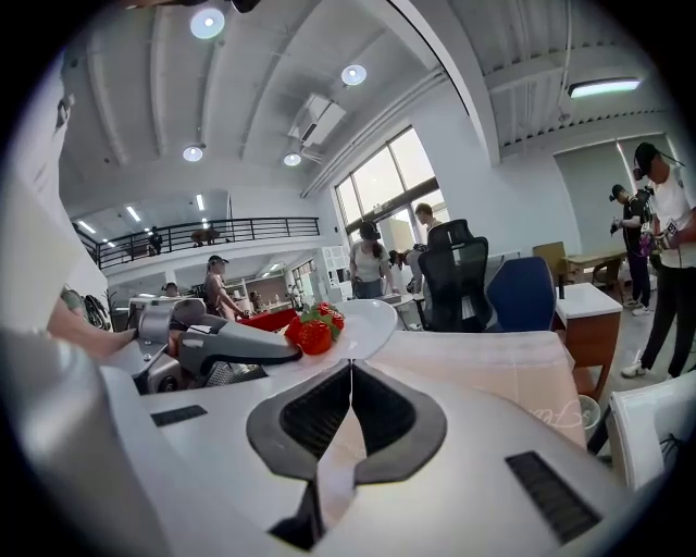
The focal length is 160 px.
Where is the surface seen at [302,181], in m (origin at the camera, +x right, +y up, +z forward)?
(-1.991, 4.010, 5.965)

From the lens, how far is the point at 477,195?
97.73 inches

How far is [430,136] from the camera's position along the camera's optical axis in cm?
279.9

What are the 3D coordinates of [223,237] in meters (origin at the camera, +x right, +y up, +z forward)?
(-4.058, 1.314, 4.332)

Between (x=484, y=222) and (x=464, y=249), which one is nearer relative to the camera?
(x=464, y=249)

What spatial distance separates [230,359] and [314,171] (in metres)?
6.97

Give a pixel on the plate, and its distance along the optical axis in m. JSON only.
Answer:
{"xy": [365, 321], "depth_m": 0.180}

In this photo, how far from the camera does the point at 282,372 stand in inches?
4.22

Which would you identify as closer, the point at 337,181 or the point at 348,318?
the point at 348,318

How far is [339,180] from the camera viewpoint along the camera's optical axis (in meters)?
5.36

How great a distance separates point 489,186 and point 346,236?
435.1 cm

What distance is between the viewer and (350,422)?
0.921ft

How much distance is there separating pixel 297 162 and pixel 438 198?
4291 millimetres

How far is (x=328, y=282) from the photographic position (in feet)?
13.97

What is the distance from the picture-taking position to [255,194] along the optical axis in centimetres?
490.7

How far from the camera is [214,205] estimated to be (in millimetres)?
4304

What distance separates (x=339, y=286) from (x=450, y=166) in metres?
3.73

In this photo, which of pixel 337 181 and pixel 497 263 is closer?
pixel 497 263
